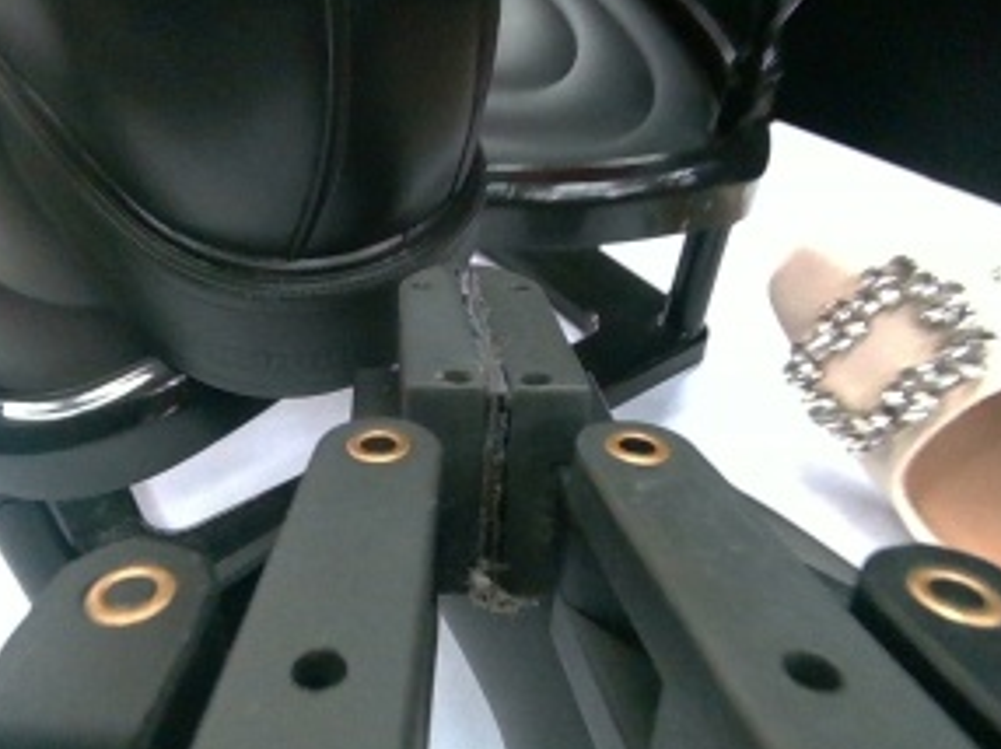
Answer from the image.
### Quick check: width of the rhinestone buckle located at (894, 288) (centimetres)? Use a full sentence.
A gripper closing on the rhinestone buckle located at (894, 288) needs an opening of about 5.3 centimetres.

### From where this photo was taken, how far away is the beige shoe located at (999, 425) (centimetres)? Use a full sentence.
The camera sees the beige shoe located at (999, 425) at a depth of 21.7 centimetres.

